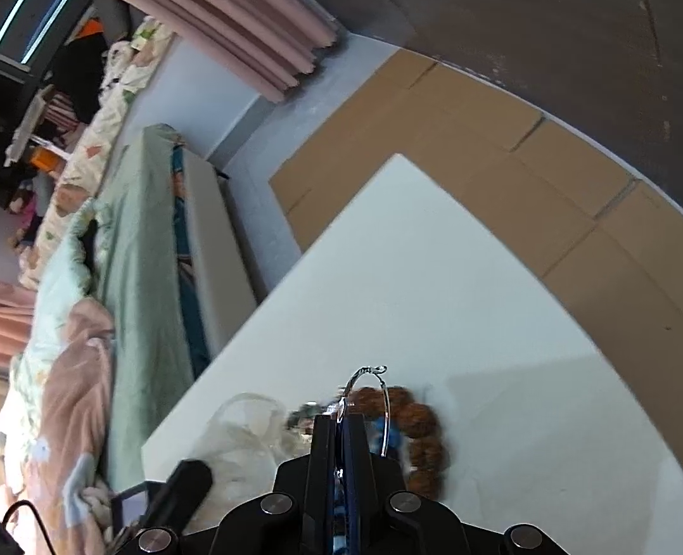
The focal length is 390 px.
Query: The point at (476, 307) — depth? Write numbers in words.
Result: twenty centimetres
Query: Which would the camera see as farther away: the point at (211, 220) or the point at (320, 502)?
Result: the point at (211, 220)
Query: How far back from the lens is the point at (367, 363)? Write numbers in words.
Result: twenty-four centimetres
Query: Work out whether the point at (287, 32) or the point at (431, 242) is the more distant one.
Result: the point at (287, 32)
